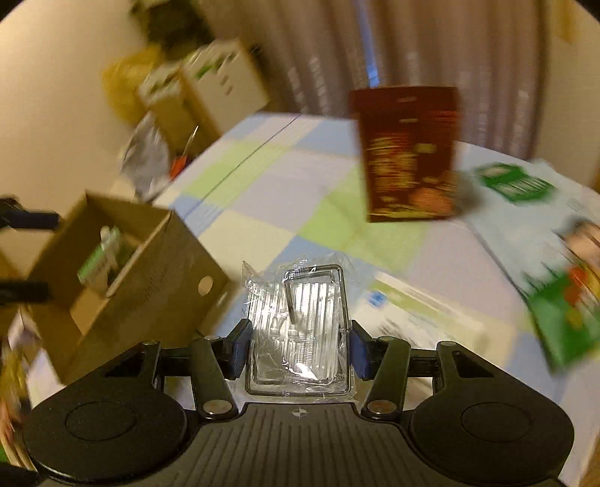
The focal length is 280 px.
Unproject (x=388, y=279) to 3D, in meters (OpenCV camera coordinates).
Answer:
(0.079, 0.018, 0.240)

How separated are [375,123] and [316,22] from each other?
1.287 meters

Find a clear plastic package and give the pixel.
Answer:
(300,322)

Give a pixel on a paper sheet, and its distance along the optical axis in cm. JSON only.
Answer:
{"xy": [424, 315], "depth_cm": 21.1}

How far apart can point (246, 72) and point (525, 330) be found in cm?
130.6

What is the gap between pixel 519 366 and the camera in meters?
0.175

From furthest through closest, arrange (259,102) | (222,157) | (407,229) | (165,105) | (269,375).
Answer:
(259,102), (165,105), (222,157), (407,229), (269,375)

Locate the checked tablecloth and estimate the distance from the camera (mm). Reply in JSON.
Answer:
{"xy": [263, 187], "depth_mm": 408}

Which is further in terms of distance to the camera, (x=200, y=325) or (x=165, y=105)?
(x=165, y=105)

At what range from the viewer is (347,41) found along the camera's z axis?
102.3cm

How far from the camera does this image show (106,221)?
45.9 centimetres

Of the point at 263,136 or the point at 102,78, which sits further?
the point at 102,78

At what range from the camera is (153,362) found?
0.237 ft

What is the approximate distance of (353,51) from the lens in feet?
3.460

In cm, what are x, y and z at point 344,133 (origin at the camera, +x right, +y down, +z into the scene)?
(7.6, -21.3, 43.8)

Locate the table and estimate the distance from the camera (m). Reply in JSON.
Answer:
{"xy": [393, 247], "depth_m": 0.285}

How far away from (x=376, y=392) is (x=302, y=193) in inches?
13.22

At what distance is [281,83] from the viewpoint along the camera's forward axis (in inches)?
56.25

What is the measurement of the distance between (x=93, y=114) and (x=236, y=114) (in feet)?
3.005

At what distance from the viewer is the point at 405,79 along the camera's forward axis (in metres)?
1.042

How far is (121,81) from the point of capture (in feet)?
3.360
